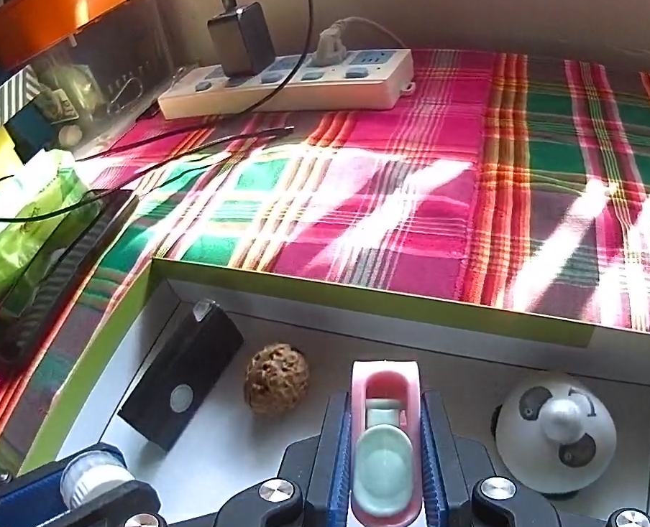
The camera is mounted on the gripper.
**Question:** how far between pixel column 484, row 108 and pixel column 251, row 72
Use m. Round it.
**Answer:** Roughly 0.21 m in a straight line.

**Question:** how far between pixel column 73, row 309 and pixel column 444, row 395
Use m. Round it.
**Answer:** Roughly 0.24 m in a straight line.

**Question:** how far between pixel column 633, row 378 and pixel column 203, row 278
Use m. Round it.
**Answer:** Roughly 0.19 m in a straight line.

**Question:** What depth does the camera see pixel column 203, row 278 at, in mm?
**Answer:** About 206 mm.

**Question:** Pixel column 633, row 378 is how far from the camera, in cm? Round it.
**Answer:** It's roughly 14 cm from the lens.

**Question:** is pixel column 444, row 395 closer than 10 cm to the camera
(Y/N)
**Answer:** N

